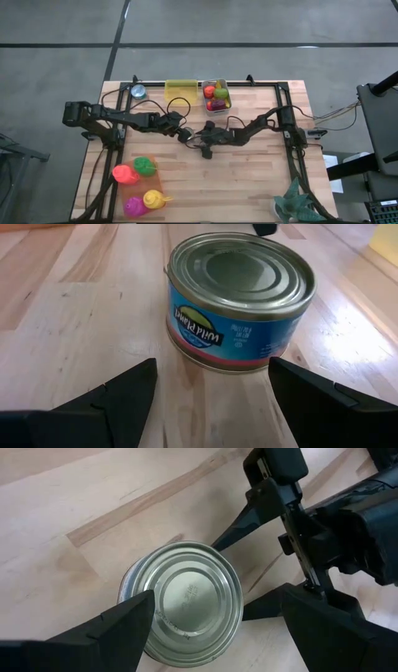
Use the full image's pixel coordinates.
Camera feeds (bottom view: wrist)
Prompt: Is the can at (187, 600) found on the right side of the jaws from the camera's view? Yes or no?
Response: no

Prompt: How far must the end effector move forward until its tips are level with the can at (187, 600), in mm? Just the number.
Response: 11

